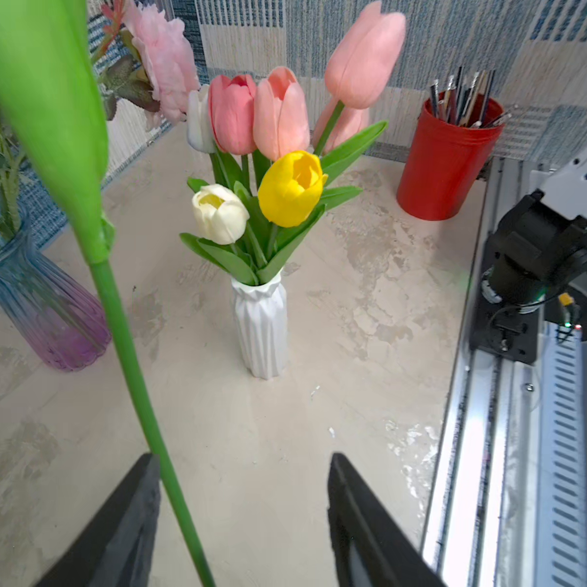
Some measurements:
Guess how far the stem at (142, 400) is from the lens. approximately 4.0 inches
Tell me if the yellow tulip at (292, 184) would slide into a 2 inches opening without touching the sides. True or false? true
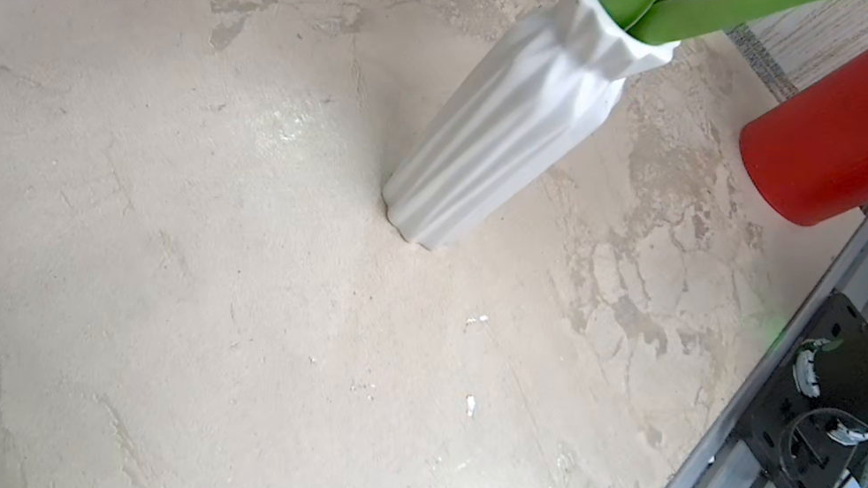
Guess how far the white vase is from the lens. approximately 9.9 inches
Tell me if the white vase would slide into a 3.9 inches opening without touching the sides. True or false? true
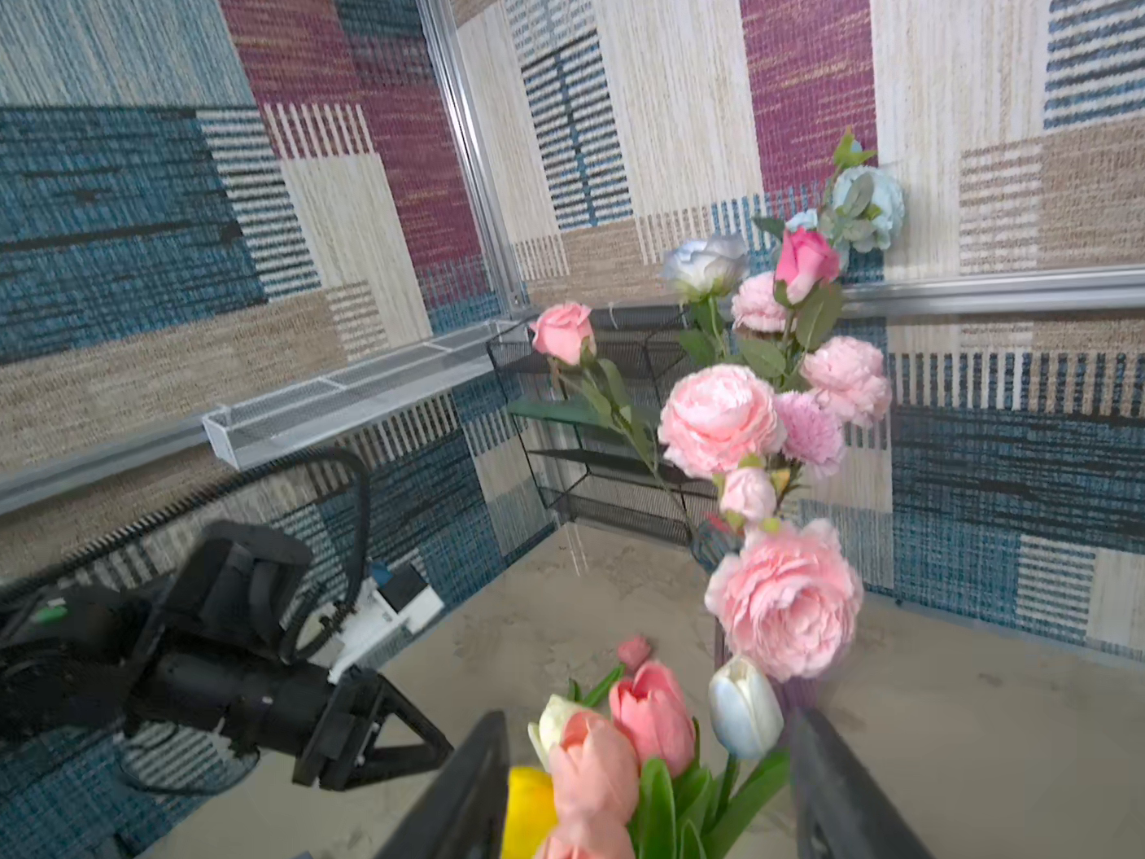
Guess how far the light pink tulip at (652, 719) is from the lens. approximately 9.0 inches
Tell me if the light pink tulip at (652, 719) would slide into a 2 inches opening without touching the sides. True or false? true
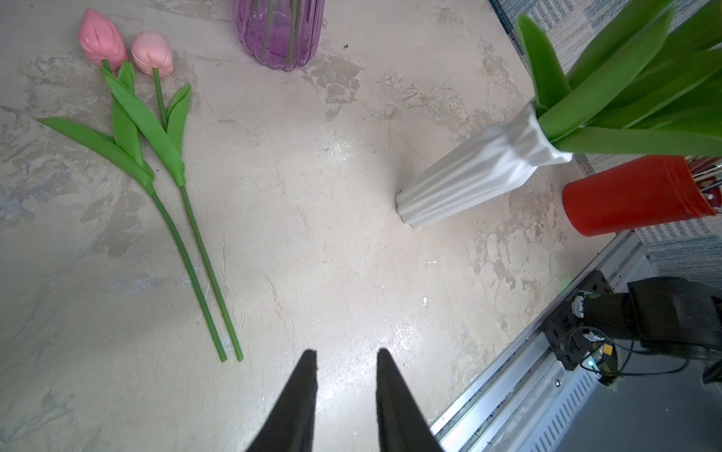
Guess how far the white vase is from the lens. approximately 8.4 inches
